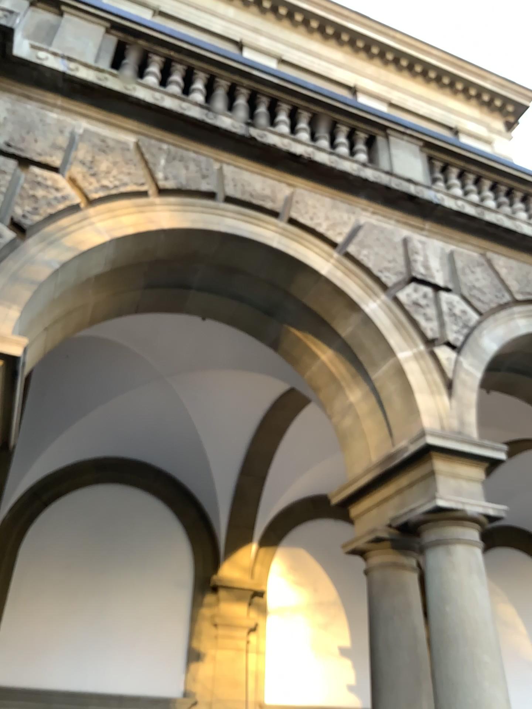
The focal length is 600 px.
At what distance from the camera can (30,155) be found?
3.73 metres

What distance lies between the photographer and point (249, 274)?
453cm

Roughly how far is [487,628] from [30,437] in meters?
3.12

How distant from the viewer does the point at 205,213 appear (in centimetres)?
415

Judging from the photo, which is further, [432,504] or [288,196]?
[288,196]

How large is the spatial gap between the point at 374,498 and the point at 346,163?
2.60m

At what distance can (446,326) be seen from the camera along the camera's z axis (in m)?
4.42

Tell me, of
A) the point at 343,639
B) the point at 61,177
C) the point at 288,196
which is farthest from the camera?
the point at 288,196

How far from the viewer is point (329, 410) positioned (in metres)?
4.96

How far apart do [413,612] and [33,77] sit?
438 cm

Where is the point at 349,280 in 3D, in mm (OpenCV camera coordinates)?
(612, -491, 4336)

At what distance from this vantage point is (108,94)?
4195mm

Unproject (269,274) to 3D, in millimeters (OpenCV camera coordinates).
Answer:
(29, -550, 4484)

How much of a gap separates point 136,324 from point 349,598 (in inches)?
103

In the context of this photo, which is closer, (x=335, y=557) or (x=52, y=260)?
(x=52, y=260)

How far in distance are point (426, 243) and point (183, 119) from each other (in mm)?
2129

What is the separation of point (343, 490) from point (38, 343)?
8.12ft

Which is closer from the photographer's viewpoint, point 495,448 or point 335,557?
point 495,448

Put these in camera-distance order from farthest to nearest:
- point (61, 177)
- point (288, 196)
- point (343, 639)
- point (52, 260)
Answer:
point (288, 196) → point (343, 639) → point (61, 177) → point (52, 260)

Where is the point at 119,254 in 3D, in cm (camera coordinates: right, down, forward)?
(-95, -60, 388)

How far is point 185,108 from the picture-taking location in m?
4.36

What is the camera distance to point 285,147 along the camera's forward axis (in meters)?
4.60

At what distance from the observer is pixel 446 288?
4641 mm
